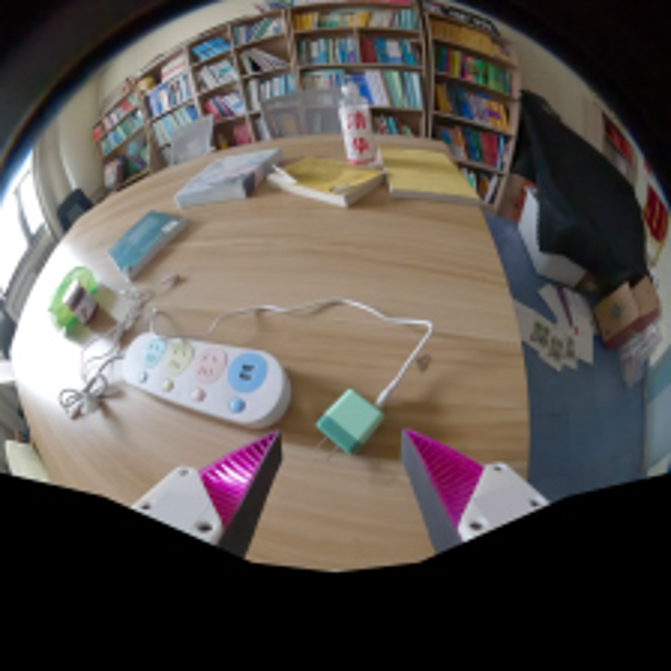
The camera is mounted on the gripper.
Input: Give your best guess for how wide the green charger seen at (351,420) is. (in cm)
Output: 4 centimeters
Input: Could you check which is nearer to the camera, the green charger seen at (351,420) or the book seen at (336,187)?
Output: the green charger
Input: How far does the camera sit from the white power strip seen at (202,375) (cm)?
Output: 23 centimeters
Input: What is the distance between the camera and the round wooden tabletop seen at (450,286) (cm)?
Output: 30 centimeters
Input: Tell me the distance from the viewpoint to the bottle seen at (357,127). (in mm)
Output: 386 millimeters
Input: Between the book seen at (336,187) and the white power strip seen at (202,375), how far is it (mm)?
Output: 369 millimeters
